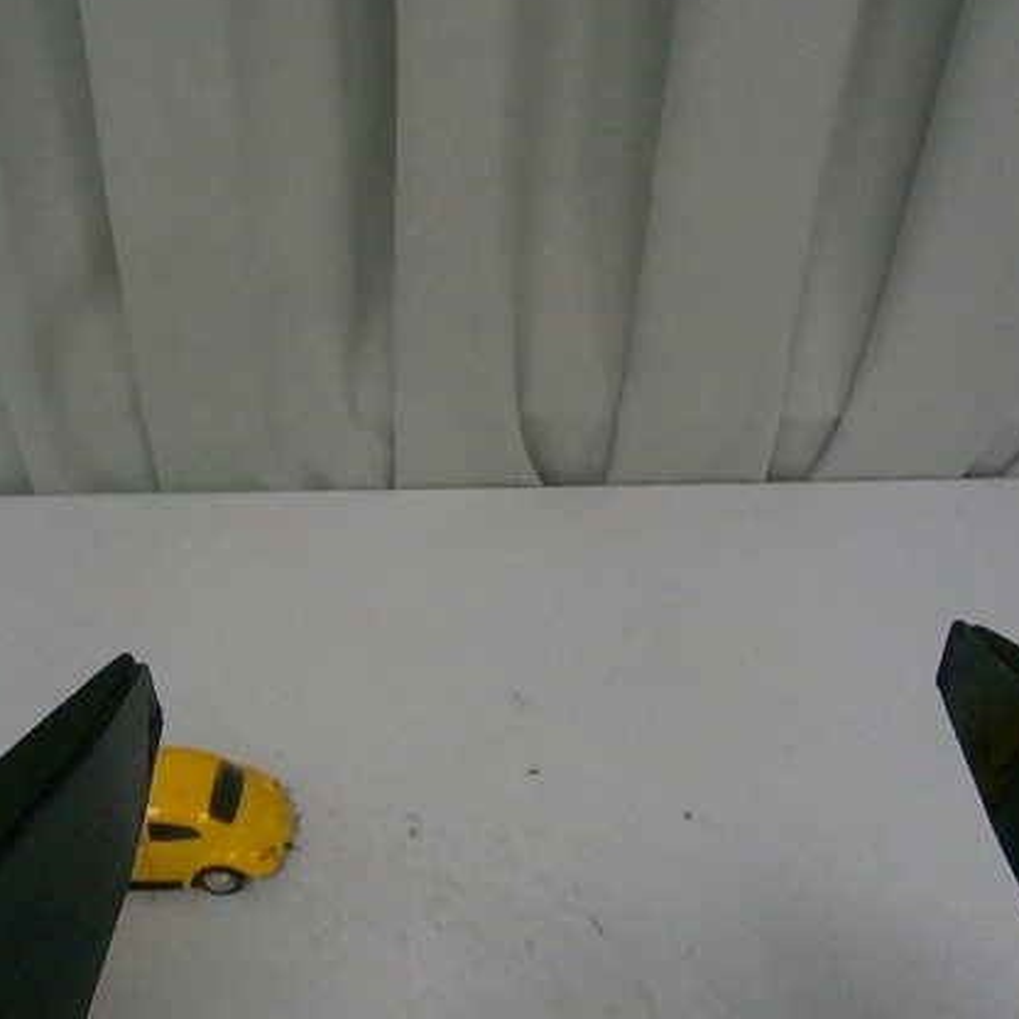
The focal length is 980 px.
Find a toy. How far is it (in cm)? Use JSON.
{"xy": [211, 821], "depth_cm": 32.6}
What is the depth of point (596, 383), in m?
0.506
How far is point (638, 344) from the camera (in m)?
0.481
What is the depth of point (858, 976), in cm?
33.5
